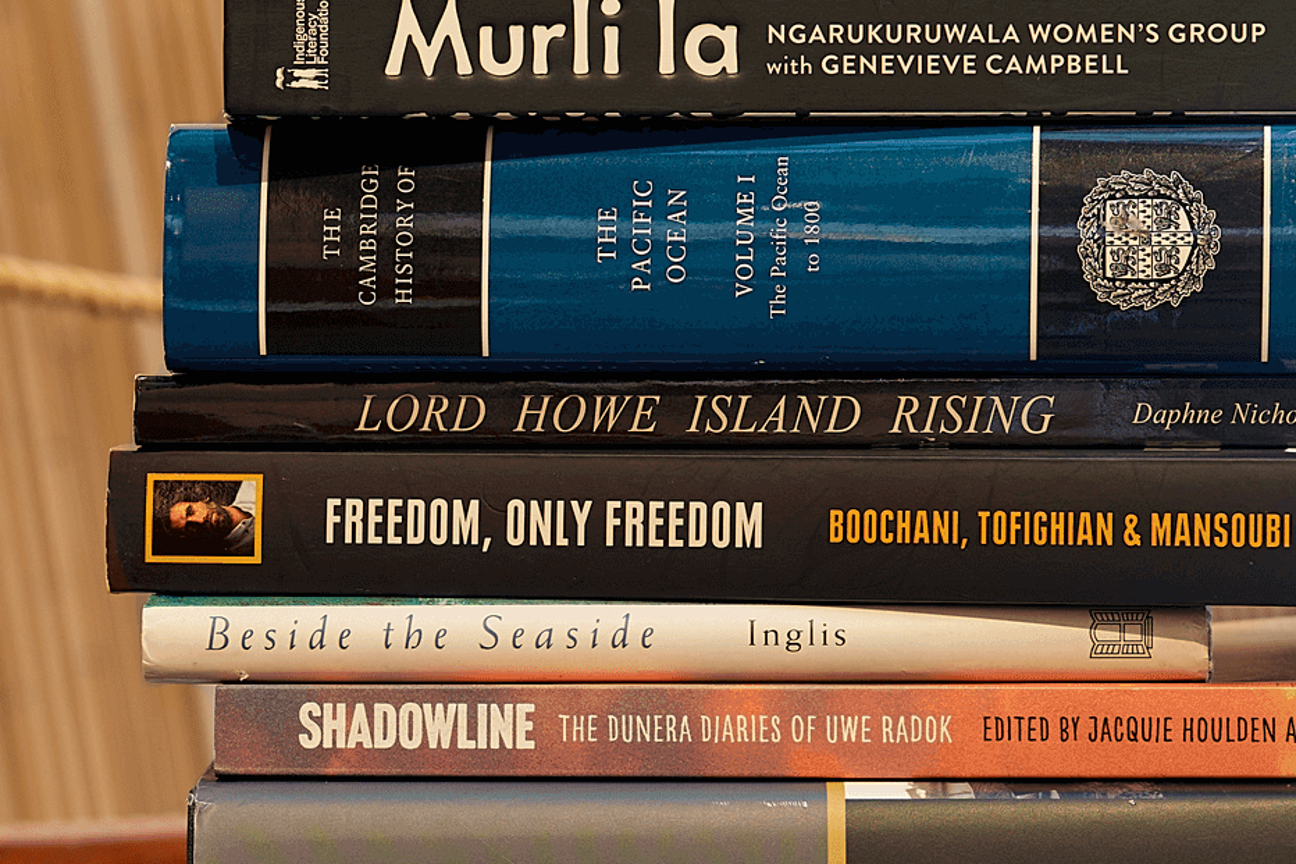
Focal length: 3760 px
Prompt: What's the camera's distance to the stack of books @ column 928, row 740?
1. 25.2 inches 2. 12.8 inches 3. 6.5 inches 4. 49.6 inches
Response: 1

Prompt: I want to know how far the blue hardcover book @ column 848, row 244 is from the camera.
1. 6.0 inches 2. 12.3 inches 3. 25.3 inches
Response: 3

Prompt: how far is it the surface at column 1099, row 809 to the stack of books @ column 928, row 740
1. 0.8 inches 2. 1.9 inches 3. 1.3 inches
Response: 3

Prompt: Give me the depth of the white book spine @ column 650, row 643.
1. 25.4 inches 2. 13.1 inches 3. 6.7 inches 4. 3.5 inches
Response: 1

